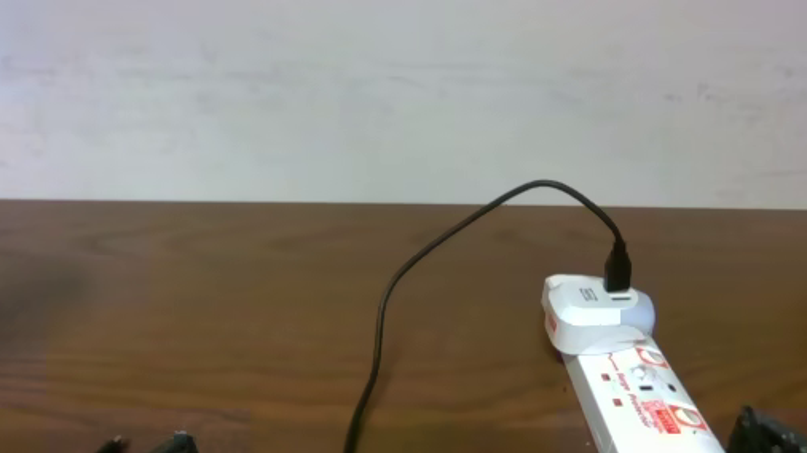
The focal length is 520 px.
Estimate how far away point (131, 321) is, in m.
0.404
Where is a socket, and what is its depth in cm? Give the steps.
Location: (632, 410)
Endpoints: (596, 444), (694, 407)
Span in pixels = √((694 − 596)² + (444 − 407)²) = 105 px
Real span ≈ 6.2 cm
Distance from the camera = focal length × real span / span in pixels = 520 × 6.2 / 105 = 30.7 cm
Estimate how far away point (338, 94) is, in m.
0.550
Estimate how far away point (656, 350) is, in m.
0.349
